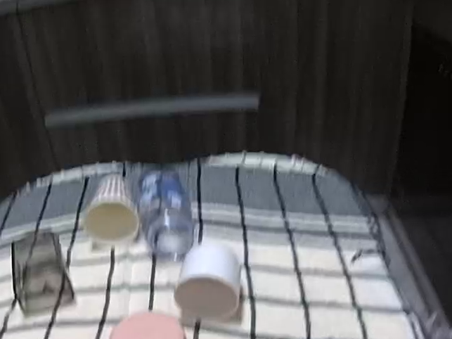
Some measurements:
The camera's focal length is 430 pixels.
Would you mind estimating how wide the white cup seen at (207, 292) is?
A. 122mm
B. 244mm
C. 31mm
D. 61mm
D.

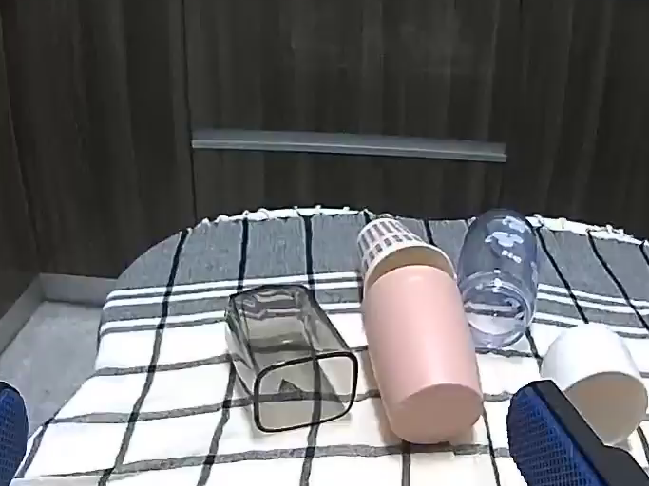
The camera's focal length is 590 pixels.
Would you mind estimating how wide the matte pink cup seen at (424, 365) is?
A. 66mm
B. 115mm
A.

